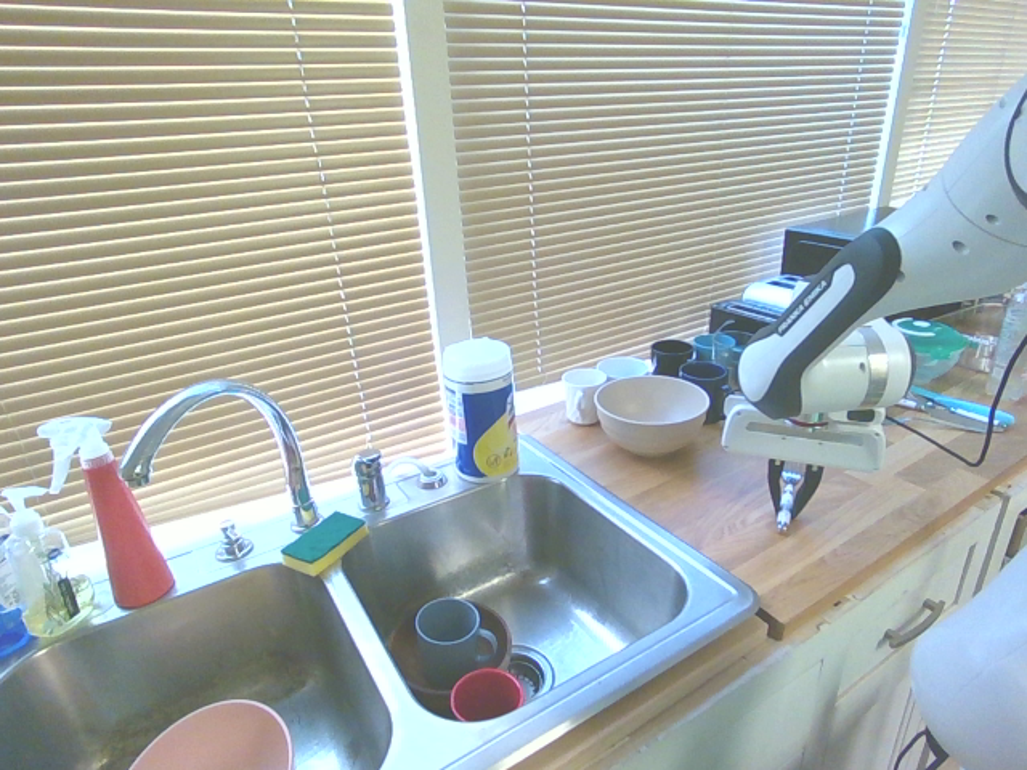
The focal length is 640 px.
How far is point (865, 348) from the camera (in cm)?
66.3
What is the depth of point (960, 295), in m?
0.513
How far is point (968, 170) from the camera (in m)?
0.457
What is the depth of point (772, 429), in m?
0.841
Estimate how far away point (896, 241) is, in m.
0.517
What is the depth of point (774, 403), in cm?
66.8
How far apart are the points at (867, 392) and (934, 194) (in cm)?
23.7
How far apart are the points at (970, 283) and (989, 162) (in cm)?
9.7
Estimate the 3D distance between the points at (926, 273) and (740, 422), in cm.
37.4
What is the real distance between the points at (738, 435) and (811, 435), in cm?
8.8
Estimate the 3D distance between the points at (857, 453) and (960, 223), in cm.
41.2
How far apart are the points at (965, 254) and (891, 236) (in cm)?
5.6
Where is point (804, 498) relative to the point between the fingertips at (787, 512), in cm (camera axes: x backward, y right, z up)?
3.2, 1.0, 2.6
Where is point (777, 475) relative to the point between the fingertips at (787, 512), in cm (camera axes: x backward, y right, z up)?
3.3, -2.7, 5.7
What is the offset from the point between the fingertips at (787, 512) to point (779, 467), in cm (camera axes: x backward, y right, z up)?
3.9, -2.7, 6.9
